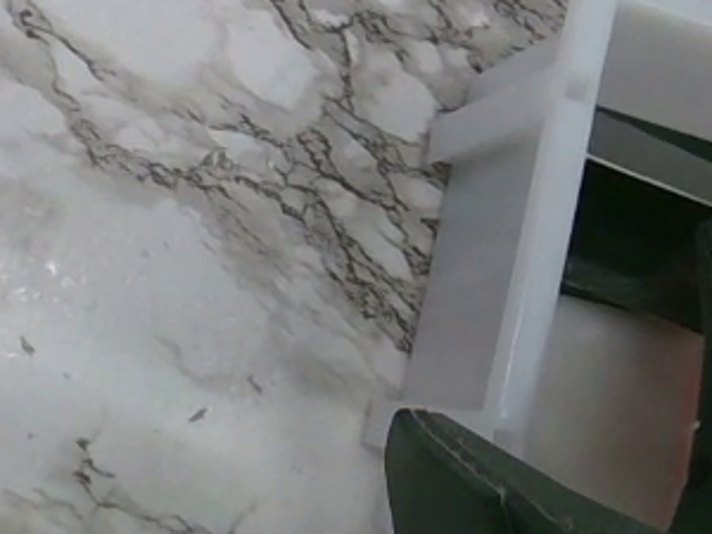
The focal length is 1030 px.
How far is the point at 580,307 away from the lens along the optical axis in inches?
13.86

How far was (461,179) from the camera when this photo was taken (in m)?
0.33

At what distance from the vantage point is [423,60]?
34.2 centimetres

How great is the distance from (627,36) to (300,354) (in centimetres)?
12.6

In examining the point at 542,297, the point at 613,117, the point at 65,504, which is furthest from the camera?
the point at 613,117

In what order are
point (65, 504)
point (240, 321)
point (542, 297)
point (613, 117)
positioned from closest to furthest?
point (542, 297) → point (65, 504) → point (240, 321) → point (613, 117)

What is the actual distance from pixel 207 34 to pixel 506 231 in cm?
11.1

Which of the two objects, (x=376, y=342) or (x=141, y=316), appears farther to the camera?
(x=376, y=342)

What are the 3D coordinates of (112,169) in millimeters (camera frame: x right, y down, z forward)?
(-73, -29, 303)

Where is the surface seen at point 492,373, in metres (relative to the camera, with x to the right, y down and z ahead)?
(0.031, 0.026, 0.258)

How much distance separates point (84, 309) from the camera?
296mm

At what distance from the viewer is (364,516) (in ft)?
1.06

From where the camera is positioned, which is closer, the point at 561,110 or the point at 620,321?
the point at 561,110

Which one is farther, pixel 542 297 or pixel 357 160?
pixel 357 160

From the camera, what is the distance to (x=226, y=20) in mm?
319

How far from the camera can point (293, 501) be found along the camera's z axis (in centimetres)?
31.5

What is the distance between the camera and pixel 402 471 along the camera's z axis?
14.6 cm

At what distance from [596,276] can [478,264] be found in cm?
5.8

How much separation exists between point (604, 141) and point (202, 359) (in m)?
0.14

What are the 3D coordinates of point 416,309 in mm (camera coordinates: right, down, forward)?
(17, 14, 334)

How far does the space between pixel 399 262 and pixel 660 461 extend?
0.359 feet

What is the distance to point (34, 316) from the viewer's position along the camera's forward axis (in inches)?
11.45

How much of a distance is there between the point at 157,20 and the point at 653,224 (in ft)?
0.54
